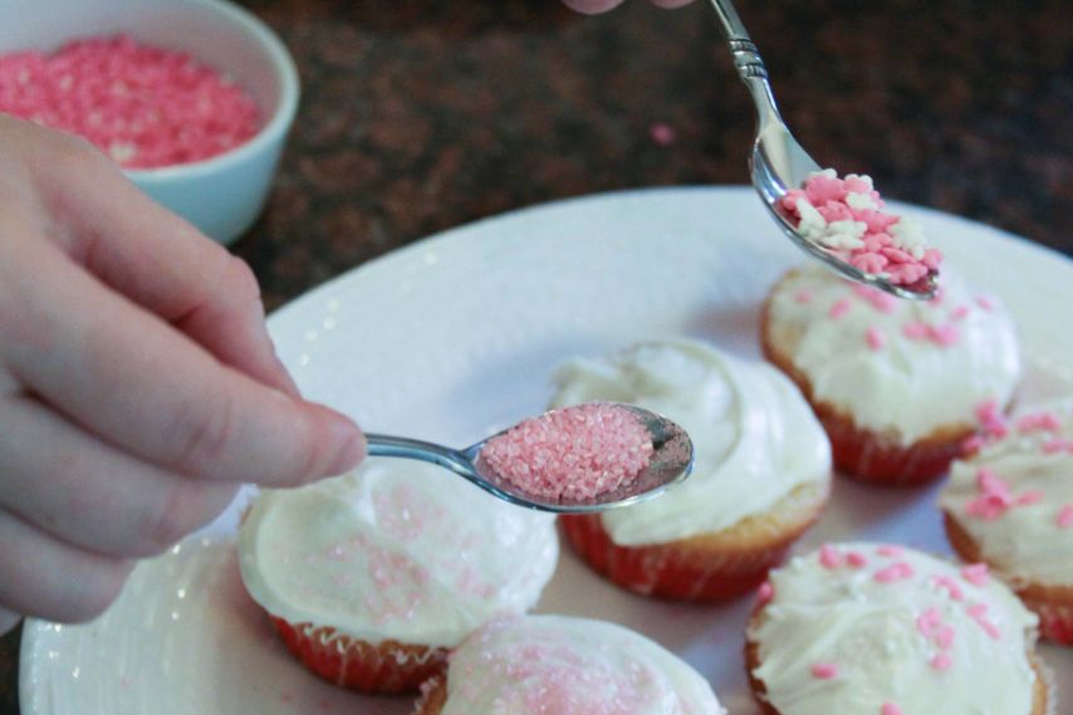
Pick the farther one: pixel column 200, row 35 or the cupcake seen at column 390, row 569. pixel column 200, row 35
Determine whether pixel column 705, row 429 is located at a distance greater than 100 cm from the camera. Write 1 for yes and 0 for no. 0
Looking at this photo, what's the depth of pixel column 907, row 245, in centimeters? 41.1
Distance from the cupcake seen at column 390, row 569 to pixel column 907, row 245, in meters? 0.126
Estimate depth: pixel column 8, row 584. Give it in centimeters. 33.6
